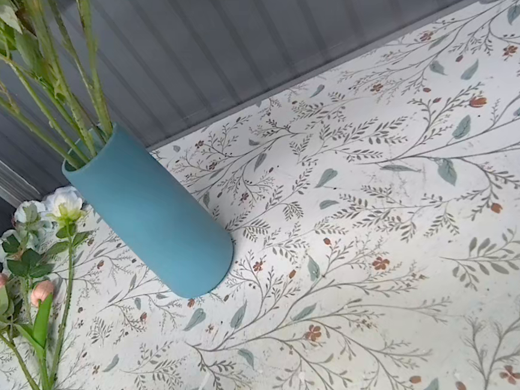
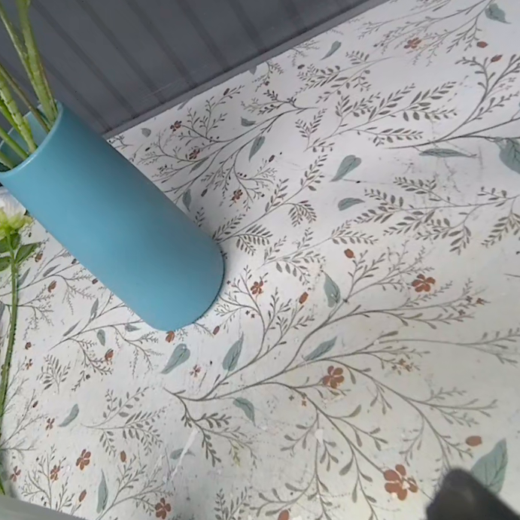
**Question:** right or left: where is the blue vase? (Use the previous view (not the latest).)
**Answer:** Left.

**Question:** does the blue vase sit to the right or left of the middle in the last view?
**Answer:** Left.

